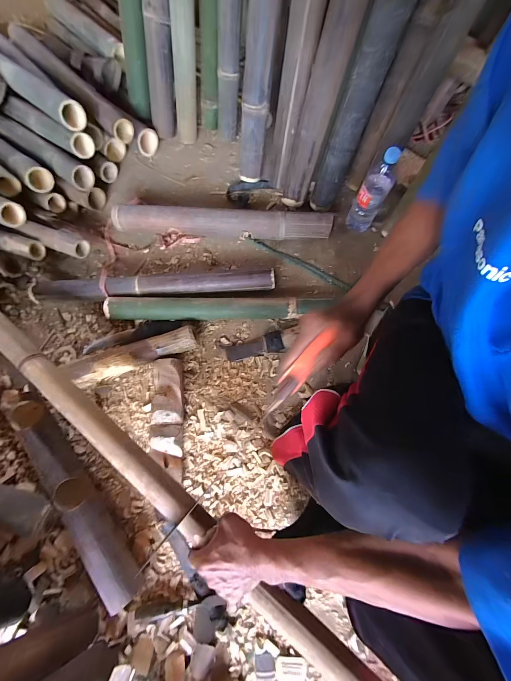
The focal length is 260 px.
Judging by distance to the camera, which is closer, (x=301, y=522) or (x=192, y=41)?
(x=301, y=522)

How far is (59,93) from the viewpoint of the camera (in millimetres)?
671

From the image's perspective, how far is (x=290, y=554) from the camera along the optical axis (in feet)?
1.147

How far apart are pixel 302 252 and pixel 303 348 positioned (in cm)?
48.1

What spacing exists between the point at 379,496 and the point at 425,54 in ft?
2.727

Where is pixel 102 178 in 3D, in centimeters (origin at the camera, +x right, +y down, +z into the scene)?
(-48.7, -51.7, 82.6)

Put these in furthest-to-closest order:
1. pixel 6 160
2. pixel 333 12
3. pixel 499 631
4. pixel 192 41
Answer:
pixel 192 41, pixel 6 160, pixel 333 12, pixel 499 631

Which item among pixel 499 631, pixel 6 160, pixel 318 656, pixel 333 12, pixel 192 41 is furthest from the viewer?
pixel 192 41

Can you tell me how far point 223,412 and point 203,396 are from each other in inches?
2.62

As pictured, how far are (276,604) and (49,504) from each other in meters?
0.499

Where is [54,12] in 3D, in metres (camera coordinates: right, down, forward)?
(-0.761, -1.244, 0.982)

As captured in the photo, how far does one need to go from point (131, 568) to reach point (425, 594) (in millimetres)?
550

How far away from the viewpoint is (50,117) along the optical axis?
71.0 cm

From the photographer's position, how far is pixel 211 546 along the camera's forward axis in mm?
400

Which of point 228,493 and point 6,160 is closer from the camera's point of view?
point 228,493

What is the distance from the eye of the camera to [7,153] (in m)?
0.692

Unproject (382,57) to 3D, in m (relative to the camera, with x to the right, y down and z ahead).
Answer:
(0.241, -0.540, 0.494)

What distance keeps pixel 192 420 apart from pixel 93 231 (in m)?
0.657

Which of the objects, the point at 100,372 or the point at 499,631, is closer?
the point at 499,631

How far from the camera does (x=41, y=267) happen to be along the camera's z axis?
776 mm

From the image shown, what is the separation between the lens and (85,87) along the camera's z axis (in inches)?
30.84

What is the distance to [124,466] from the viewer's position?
45.4 cm

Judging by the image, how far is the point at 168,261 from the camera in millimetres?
768
